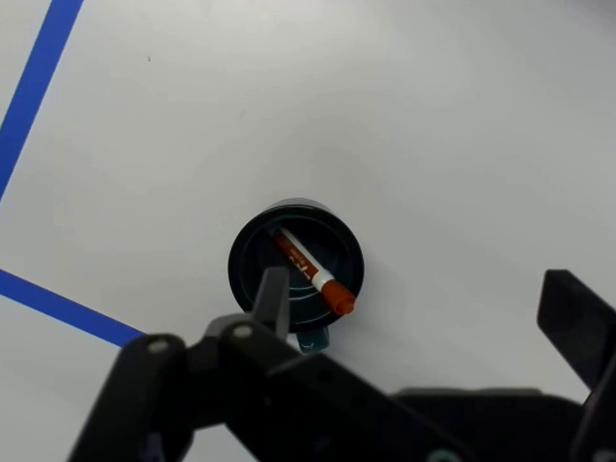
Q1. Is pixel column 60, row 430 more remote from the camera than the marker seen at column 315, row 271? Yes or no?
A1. Yes

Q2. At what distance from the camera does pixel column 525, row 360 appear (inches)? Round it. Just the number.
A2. 19

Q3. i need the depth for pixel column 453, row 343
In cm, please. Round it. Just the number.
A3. 47

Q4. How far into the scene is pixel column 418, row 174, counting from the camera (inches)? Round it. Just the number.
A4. 17

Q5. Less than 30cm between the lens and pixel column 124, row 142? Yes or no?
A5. No

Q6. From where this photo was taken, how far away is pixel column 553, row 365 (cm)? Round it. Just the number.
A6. 47

